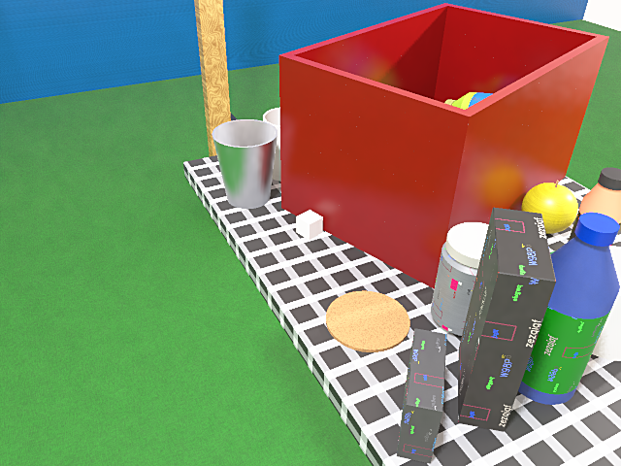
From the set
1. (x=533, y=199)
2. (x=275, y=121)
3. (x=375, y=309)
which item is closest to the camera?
(x=375, y=309)

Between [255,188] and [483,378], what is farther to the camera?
[255,188]

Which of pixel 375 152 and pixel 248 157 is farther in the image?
pixel 248 157

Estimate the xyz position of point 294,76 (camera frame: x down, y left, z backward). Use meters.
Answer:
(-0.189, 0.019, -0.680)

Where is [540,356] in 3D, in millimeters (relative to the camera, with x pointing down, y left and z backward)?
(112, -209, -510)

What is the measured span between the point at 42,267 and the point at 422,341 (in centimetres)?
203.5

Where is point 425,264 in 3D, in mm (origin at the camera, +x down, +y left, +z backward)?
(37, -135, -662)

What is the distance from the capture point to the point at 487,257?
477 mm

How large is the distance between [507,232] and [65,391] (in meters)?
1.612

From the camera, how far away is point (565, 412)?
52.9 cm

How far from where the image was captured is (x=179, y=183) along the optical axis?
2.731 metres

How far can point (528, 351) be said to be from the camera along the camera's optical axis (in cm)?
45.0

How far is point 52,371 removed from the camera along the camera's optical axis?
1766 mm

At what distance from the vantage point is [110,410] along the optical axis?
5.418 ft

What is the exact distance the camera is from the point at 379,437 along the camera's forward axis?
50.3 centimetres

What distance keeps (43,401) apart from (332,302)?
4.537ft

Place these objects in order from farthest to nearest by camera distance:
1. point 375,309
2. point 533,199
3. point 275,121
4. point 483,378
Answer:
point 275,121 > point 533,199 > point 375,309 > point 483,378

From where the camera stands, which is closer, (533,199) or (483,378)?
(483,378)

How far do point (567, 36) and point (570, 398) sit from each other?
52.0cm

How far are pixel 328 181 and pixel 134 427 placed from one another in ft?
3.948

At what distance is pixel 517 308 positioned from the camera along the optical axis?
428 mm

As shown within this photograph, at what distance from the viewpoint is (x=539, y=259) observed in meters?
0.427

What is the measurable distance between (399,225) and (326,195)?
0.114 m
